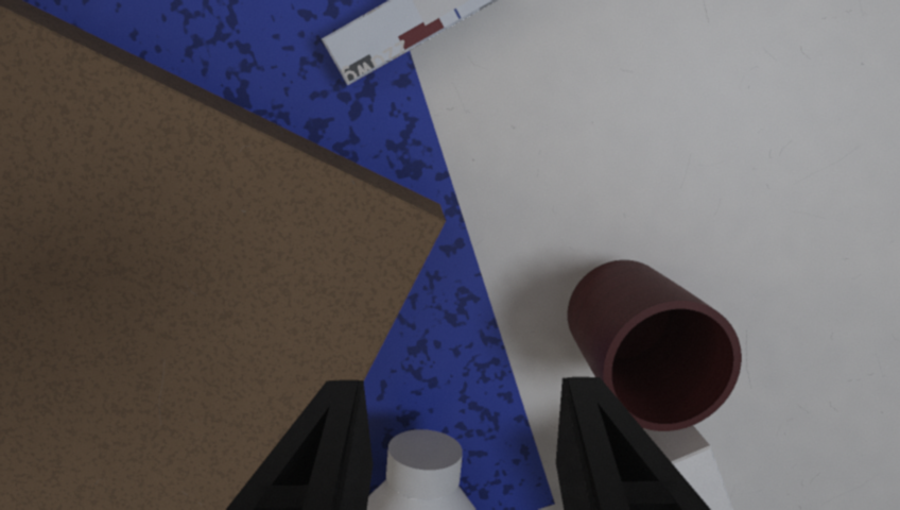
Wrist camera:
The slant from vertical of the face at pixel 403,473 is 54°.
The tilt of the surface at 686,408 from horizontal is 89°.
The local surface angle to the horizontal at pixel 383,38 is 0°.
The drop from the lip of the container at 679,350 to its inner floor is 2.1 inches.
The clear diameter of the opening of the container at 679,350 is 1.8 inches.
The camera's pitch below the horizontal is 74°.
